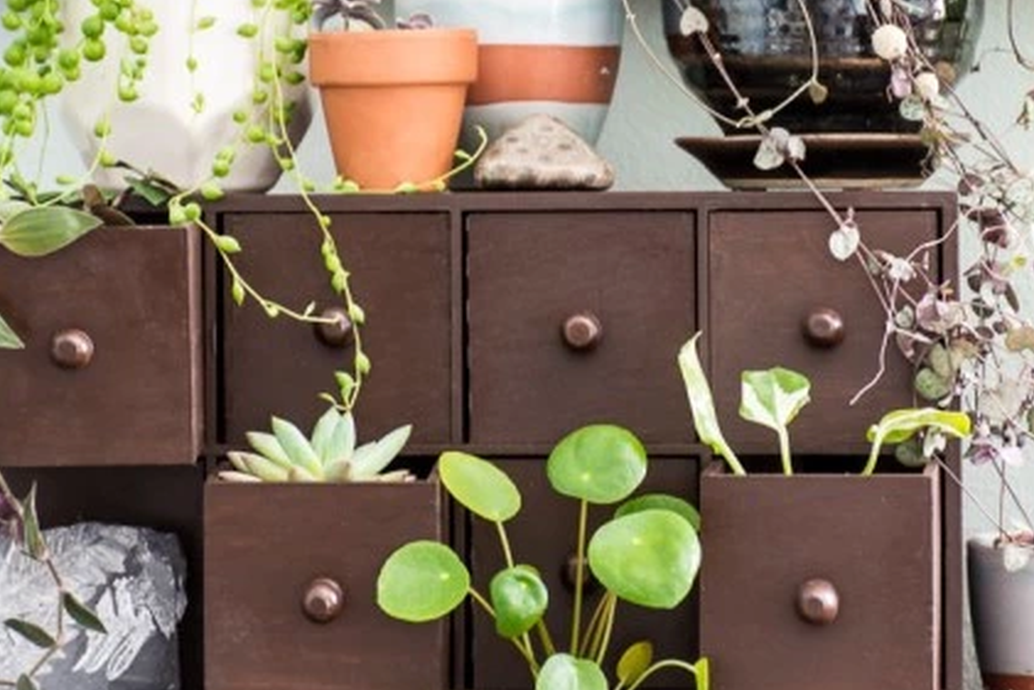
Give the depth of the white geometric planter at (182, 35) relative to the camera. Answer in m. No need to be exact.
1.5
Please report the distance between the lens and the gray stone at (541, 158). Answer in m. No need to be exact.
1.5
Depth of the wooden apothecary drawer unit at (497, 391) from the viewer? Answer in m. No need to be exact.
1.5
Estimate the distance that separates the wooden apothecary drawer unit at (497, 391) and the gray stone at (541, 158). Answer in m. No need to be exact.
0.1
